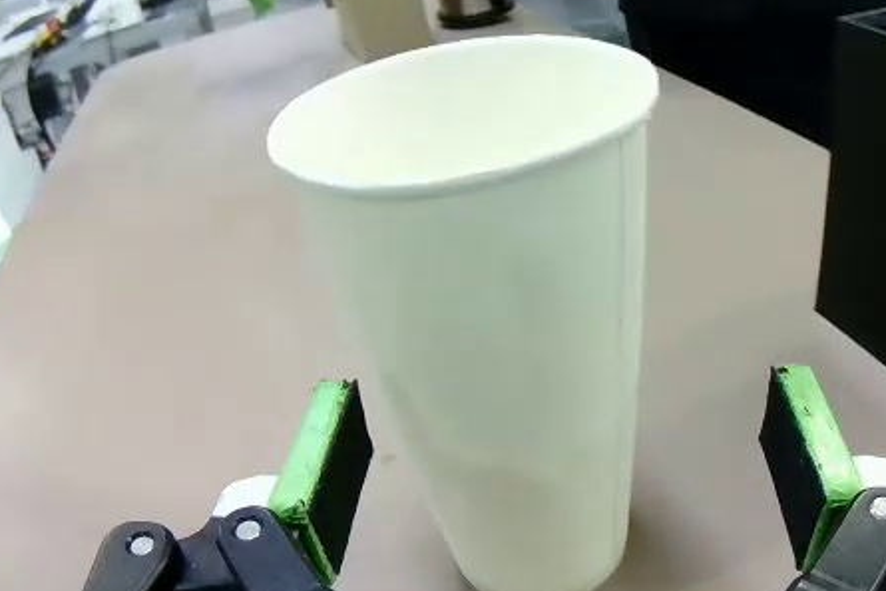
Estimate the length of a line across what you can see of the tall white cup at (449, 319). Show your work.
Real size ≈ 13.8 cm
Edges: (436, 518), (468, 39)
Size in pixels = √((468 − 436)² + (518 − 39)²) = 480 px
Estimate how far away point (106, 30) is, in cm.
198.8
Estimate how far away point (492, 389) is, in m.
0.154
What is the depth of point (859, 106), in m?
0.263
